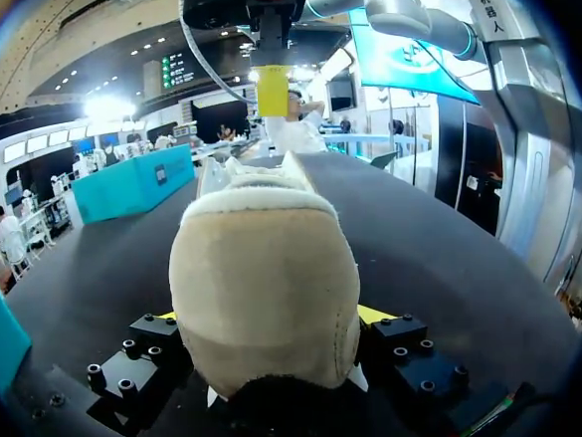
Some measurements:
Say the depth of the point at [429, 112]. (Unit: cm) 224.7cm.
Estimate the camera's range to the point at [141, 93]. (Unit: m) 4.095m.
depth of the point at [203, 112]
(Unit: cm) 490.3cm.
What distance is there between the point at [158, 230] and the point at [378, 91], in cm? 469.7cm.
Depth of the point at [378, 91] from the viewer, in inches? 139.9in.
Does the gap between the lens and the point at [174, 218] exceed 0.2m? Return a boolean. True
